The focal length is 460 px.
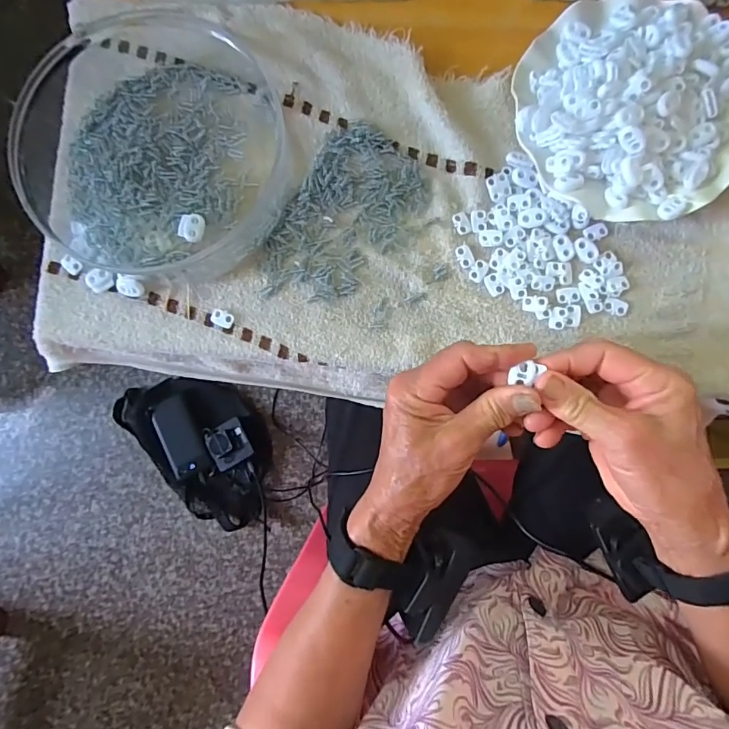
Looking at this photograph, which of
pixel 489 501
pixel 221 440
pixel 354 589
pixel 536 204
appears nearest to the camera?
pixel 354 589

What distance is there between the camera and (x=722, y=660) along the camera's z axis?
29.6 cm

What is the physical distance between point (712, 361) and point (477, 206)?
0.742 feet

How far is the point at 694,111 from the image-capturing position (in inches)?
13.23

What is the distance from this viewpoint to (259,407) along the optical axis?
883mm

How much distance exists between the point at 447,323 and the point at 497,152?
0.148m

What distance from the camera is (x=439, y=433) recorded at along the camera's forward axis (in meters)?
0.284

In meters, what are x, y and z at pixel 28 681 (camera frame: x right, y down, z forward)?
(-0.609, 0.575, 0.898)

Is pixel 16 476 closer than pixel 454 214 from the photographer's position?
No

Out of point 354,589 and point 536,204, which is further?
point 536,204

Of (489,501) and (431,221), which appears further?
(489,501)

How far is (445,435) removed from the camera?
0.282 metres

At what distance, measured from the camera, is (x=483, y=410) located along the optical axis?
0.939 feet

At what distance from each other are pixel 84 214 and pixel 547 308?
386 mm

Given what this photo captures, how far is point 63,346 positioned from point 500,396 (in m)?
0.370

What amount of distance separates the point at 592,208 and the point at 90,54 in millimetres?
443

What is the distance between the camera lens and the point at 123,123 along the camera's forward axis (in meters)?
0.384

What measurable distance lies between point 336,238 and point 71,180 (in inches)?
8.89

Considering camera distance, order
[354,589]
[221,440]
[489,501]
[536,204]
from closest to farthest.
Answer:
[354,589] → [536,204] → [489,501] → [221,440]

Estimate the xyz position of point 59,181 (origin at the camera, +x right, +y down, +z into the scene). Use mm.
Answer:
(-256, -155, 393)

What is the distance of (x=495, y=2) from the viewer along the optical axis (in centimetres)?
39.0

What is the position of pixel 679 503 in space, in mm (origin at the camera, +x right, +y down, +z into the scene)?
(171, 75, 248)

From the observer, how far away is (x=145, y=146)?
0.378m
